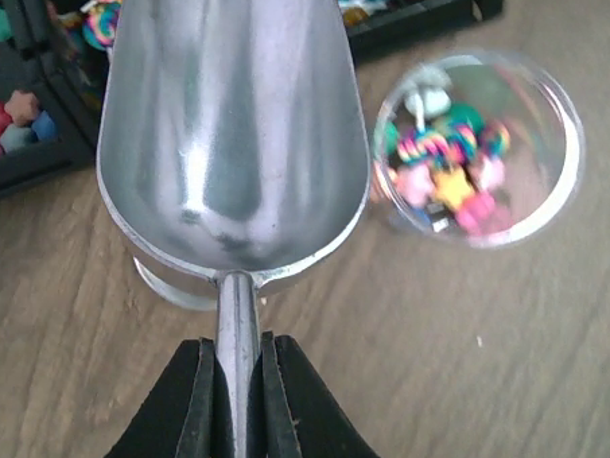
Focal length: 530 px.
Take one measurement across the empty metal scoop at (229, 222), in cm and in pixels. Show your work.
Real size ≈ 4.5 cm
Opposite edges: (109, 207), (344, 238)
Apparent size = √((344 − 109)² + (238 − 207)²) = 237 px
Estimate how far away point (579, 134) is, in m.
0.309
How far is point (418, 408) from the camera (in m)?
0.310
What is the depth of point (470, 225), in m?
0.296
